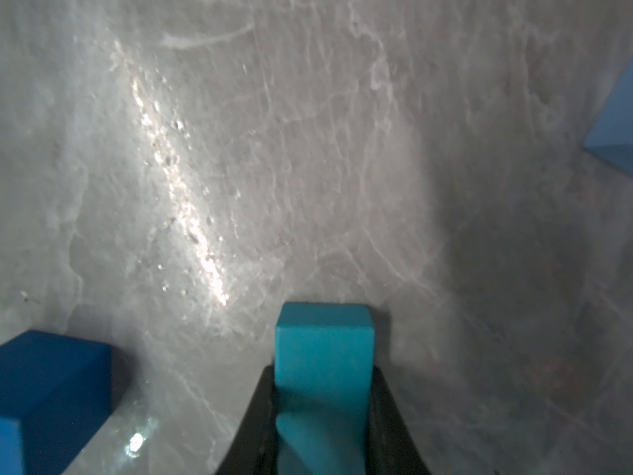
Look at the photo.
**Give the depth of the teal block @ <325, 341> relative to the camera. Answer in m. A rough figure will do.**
Approximately 0.08 meters.

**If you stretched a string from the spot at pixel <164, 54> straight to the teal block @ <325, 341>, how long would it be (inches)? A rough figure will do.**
About 3 inches, straight-line.

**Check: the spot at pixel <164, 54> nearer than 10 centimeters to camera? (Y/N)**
Y

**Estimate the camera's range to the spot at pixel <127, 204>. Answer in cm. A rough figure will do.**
Its depth is about 8 centimeters.

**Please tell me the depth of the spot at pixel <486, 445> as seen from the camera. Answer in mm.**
The depth is 98 millimeters.

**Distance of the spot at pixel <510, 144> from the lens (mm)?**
I'd say 76 millimeters.

